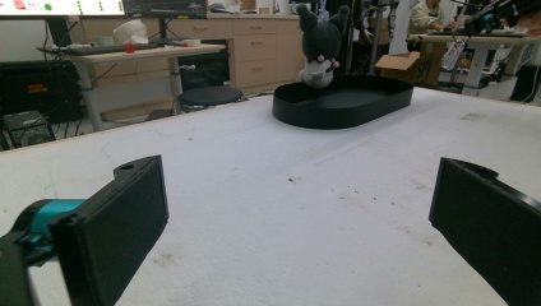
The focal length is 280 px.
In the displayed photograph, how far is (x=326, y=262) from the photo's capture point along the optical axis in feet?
0.564

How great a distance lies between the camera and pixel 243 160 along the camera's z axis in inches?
11.69

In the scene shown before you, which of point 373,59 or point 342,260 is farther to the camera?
point 373,59

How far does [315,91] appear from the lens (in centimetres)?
53.0

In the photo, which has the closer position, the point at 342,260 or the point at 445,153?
the point at 342,260

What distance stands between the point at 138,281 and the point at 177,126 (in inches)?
10.36

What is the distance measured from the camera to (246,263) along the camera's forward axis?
0.562 feet

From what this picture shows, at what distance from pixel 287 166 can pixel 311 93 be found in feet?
0.911

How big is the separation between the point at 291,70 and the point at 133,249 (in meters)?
3.384

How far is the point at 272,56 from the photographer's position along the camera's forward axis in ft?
10.013

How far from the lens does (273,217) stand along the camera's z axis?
211mm

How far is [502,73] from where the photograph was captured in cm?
241.4

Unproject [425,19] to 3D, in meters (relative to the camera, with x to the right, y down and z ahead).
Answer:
(1.352, -1.165, 2.399)

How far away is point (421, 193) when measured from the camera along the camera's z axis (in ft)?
0.788

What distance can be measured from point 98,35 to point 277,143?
7.479 ft

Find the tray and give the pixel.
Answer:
(345, 106)

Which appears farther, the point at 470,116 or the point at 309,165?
the point at 470,116

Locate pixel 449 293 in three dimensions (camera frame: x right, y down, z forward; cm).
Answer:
(9.9, 7.8, 15.1)
